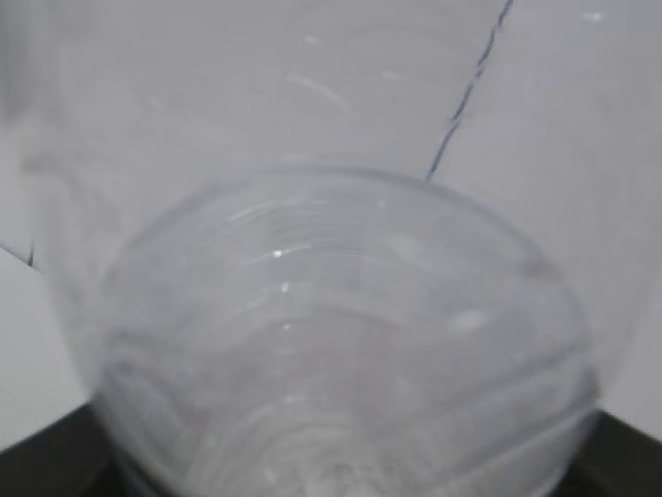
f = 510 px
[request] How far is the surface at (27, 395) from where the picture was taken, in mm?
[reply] approximately 457 mm
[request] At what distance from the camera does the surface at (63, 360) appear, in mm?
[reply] approximately 510 mm
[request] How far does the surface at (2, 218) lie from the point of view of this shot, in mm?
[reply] approximately 486 mm
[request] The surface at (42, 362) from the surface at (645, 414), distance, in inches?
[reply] approximately 21.7 in
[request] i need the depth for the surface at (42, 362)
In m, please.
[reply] approximately 0.500 m
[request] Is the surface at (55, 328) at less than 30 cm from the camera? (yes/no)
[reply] no
